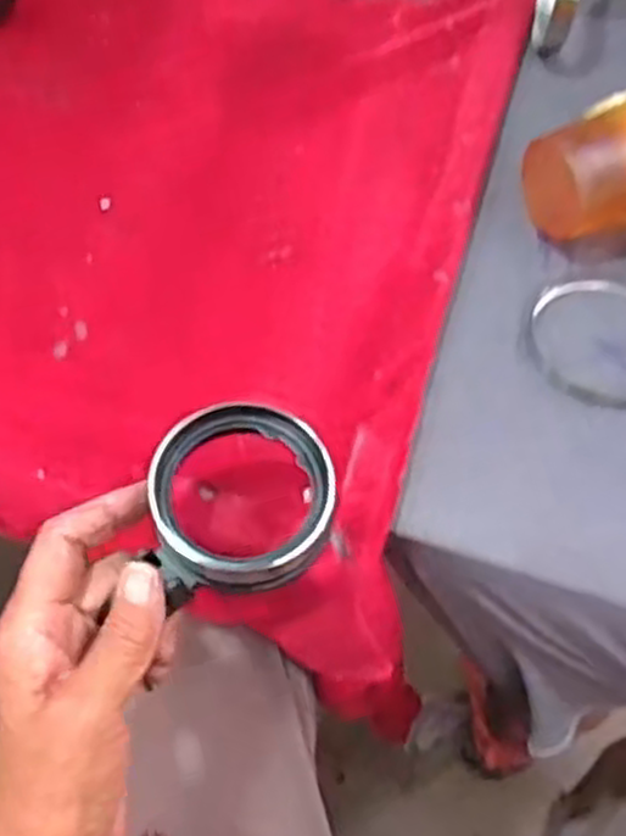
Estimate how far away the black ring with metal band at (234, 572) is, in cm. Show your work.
Opposite edges: (238, 403), (238, 592)
Actual size: about 7.4 cm
Apparent size = 592 - 403 = 189 px
Focal length: about 940 px
Distance from the camera = focal length * actual size / apparent size = 940 * 7.4 / 189 = 36.8 cm
